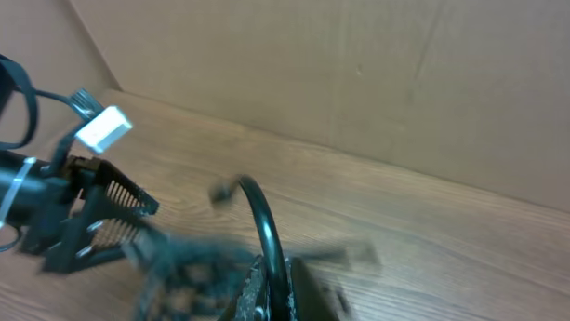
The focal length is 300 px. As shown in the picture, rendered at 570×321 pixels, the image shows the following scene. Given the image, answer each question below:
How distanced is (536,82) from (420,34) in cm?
18.2

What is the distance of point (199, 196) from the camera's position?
2.223ft

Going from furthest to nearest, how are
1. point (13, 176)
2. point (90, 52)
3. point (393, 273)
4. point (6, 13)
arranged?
point (90, 52) → point (6, 13) → point (393, 273) → point (13, 176)

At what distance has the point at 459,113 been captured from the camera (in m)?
0.529

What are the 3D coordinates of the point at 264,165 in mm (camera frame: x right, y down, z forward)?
(-48, 11, 719)

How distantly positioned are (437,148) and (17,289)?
867 mm

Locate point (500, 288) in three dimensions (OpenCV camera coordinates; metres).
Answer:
(0.371, 0.221, 0.511)

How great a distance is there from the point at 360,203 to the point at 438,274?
0.191 metres

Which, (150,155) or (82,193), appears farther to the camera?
(150,155)

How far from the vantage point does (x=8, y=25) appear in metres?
0.692

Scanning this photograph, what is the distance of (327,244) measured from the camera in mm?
586

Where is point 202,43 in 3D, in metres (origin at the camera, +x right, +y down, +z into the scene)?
(-0.181, -0.256, 0.659)

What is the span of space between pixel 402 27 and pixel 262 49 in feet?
0.876

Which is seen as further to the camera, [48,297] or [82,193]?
[48,297]

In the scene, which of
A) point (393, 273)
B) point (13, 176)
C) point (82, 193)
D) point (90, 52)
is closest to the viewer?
point (13, 176)

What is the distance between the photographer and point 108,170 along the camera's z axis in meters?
0.327

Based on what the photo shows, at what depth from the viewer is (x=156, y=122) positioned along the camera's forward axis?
2.766 ft

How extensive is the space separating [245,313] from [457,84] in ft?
1.780

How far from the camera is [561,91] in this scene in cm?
43.5

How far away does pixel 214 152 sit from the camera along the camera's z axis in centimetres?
75.7

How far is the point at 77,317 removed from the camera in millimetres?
536

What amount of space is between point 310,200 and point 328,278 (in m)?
0.167

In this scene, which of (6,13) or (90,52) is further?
(90,52)
